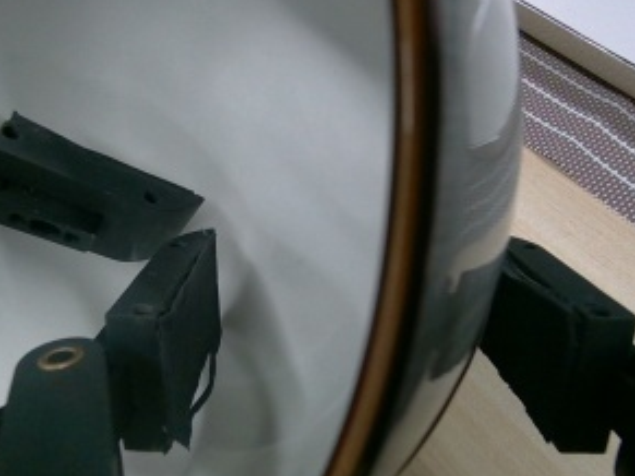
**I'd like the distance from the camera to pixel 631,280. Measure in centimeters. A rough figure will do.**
about 16 cm

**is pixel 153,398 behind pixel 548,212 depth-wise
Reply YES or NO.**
NO

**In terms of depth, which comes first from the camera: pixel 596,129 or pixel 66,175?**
pixel 66,175

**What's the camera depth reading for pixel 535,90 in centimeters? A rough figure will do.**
about 20 cm

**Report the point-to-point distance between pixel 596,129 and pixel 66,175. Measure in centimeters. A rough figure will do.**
about 19 cm

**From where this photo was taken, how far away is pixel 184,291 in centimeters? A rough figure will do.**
about 8 cm

